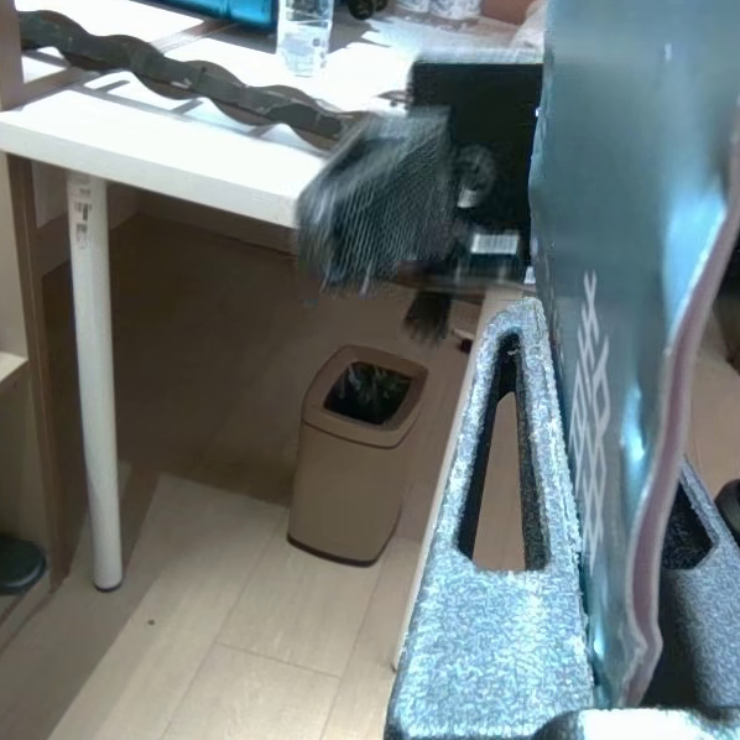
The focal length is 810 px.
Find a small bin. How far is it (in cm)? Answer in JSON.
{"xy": [359, 447], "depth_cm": 119.9}
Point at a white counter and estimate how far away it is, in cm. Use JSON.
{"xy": [180, 152], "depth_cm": 79.4}
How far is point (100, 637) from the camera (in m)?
1.136
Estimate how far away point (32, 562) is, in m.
1.095
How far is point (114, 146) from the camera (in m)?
0.772
